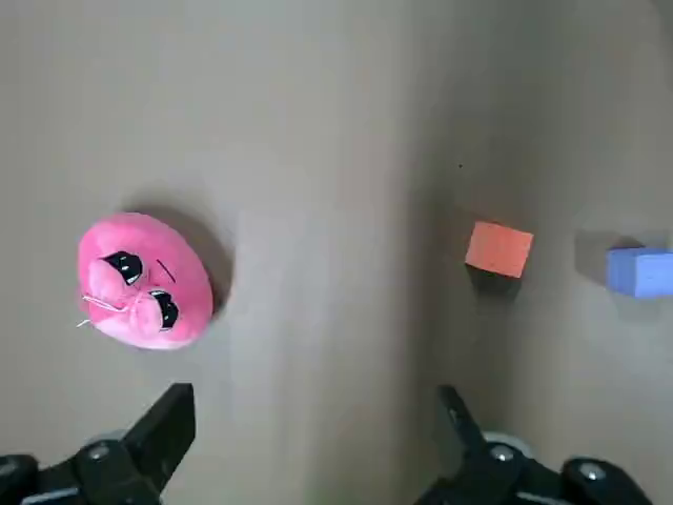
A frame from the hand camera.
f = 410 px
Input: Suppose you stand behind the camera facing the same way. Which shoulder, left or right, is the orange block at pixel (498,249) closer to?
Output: Right
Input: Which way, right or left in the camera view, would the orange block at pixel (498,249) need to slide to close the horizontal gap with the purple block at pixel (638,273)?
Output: Right
